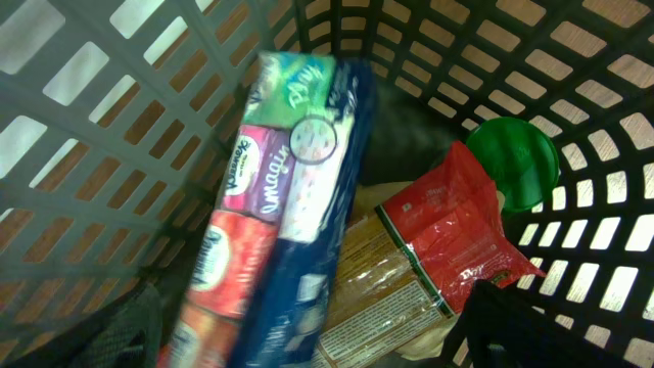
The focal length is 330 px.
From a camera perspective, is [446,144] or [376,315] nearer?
[376,315]

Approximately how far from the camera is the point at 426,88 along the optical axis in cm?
27.4

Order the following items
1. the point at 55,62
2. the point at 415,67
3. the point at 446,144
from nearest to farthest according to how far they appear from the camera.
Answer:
1. the point at 55,62
2. the point at 415,67
3. the point at 446,144

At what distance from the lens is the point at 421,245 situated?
0.201 m

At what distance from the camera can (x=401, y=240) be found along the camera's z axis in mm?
204

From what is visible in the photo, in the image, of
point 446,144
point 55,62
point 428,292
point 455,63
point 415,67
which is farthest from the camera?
point 446,144

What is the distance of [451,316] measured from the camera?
0.202m

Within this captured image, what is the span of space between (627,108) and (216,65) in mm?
241

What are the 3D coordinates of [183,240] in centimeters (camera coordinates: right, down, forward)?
(-12.2, 4.7, 27.9)

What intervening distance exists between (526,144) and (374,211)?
0.114 meters

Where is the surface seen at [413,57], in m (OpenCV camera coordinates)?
(0.064, -0.096, 0.249)

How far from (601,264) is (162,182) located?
26.5 cm

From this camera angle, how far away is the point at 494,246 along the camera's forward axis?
197mm

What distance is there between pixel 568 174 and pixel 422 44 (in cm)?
13.7

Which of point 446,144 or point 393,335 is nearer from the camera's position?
point 393,335

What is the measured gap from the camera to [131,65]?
0.151 metres

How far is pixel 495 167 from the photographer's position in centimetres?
22.7

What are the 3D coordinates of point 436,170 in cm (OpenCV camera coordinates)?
(7.0, -1.0, 21.2)

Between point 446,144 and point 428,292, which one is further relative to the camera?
point 446,144

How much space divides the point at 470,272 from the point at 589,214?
8.5 centimetres

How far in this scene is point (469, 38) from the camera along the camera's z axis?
0.207m

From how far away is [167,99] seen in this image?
18.1 centimetres
